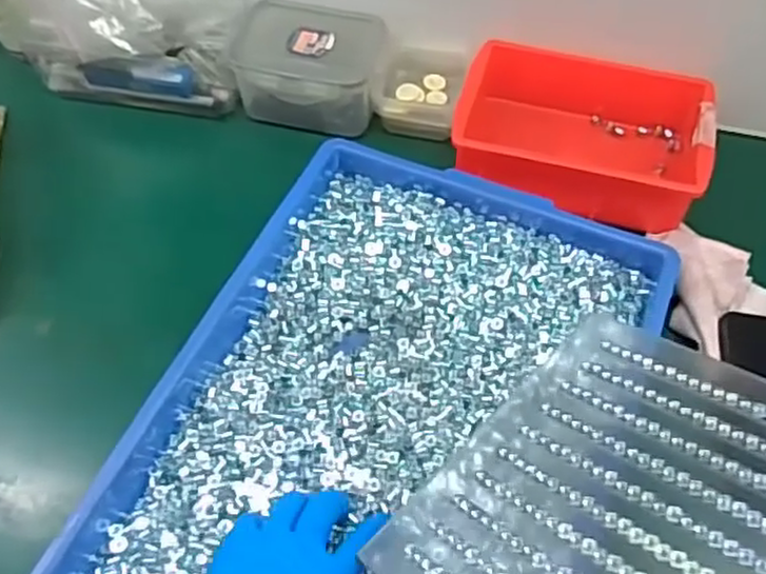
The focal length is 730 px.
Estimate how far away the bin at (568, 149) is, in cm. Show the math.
Opposite edges: (454, 112), (715, 164)
Physical size ≈ 22.5 cm
Size in the image = √((715 - 454)² + (164 - 112)²) = 266 px
Distance from the camera = focal length × physical size / size in the image = 730 × 22.5 / 266 = 61.7 cm
